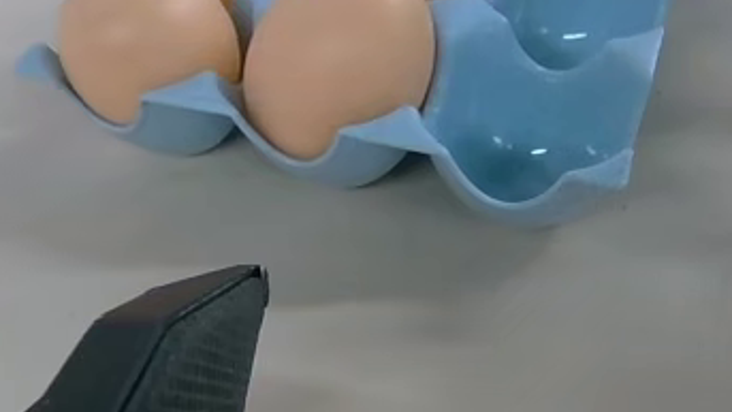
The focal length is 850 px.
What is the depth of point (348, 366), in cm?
16.0
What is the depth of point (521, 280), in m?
0.177
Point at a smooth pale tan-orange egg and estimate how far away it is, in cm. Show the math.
Pixel: (144, 24)
Edge pixels: (63, 63), (220, 2)
Span in pixels = √((220 − 63)² + (63 − 2)²) = 168 px
Actual span ≈ 3.5 cm
Distance = focal length × actual span ÷ span in pixels = 850 × 3.5 ÷ 168 = 17.7 cm
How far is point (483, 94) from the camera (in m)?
0.190
